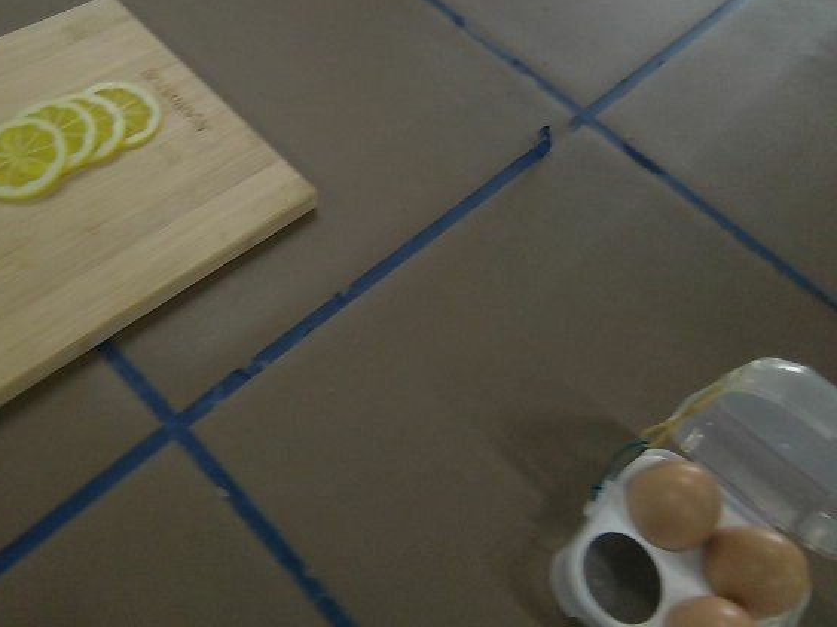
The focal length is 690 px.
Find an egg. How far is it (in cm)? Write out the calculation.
Pixel: (674, 496)
Endpoints: (635, 525), (716, 484)
Size in pixels = sqrt((716 - 635)**2 + (525 - 484)**2) = 91 px
Physical size ~ 4.7 cm
Distance = focal length * physical size / size in pixels = 690 * 4.7 / 91 = 35.6 cm
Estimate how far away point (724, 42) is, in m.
0.588
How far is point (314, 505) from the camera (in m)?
0.396
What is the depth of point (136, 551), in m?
0.378
